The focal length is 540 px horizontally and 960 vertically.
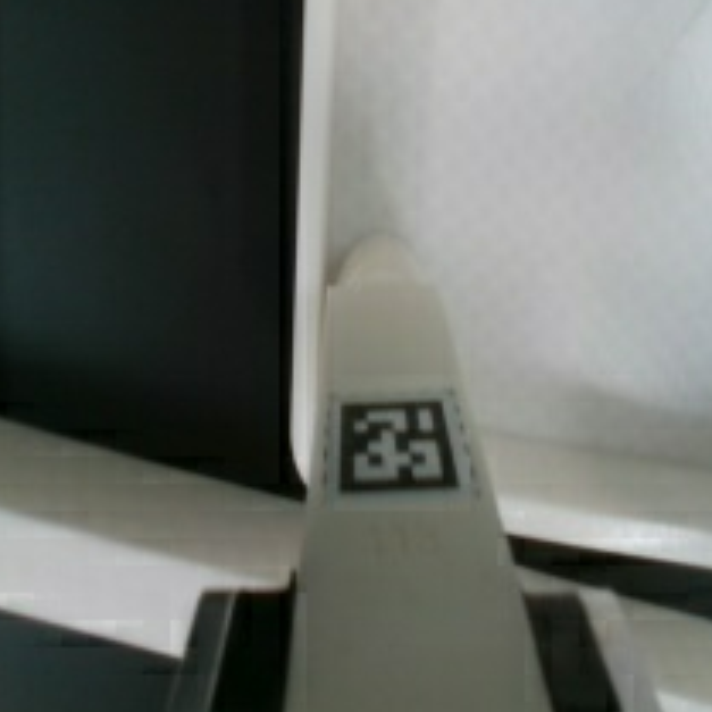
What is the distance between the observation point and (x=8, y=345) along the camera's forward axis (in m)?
0.187

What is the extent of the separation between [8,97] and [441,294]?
0.142m

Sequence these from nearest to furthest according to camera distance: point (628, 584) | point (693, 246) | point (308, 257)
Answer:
point (308, 257) → point (693, 246) → point (628, 584)

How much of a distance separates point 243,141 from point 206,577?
78mm

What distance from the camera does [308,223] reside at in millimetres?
152

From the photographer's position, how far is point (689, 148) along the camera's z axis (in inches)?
6.67

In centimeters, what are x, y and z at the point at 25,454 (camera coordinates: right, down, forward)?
(-10.9, 1.8, 18.1)

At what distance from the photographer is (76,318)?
18.5cm

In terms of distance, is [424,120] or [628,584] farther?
[628,584]

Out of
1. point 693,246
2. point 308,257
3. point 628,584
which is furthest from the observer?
point 628,584

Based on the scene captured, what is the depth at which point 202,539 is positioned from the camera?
6.83 inches

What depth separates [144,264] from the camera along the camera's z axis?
0.181 meters

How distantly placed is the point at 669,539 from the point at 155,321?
17.2 centimetres

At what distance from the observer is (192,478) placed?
190 mm

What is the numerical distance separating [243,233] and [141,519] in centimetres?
6.1

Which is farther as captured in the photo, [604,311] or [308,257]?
[604,311]

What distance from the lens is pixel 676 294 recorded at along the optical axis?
17.9 cm

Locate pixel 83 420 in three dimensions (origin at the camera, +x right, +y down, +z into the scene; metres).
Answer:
(-0.096, 0.013, 0.192)

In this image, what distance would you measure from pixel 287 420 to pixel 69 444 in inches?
2.93

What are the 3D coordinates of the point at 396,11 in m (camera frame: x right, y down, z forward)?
(0.012, -0.059, 0.163)

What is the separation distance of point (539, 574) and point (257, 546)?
0.338 ft

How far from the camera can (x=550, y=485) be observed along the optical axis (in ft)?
0.564
